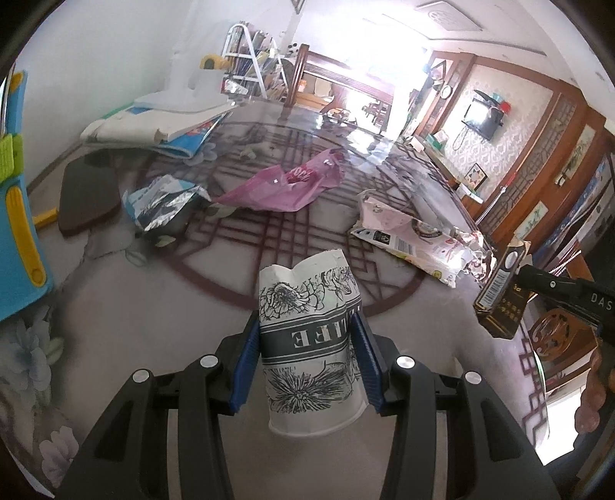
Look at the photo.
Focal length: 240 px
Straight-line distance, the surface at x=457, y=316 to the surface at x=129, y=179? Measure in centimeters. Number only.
43.8
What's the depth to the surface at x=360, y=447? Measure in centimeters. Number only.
12.7
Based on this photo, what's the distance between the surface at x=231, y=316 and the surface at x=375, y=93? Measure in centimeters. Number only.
78.8
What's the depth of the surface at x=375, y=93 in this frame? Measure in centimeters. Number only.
61.3
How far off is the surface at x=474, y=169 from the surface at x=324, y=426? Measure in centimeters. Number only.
334.8
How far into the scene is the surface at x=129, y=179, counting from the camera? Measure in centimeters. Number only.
21.8
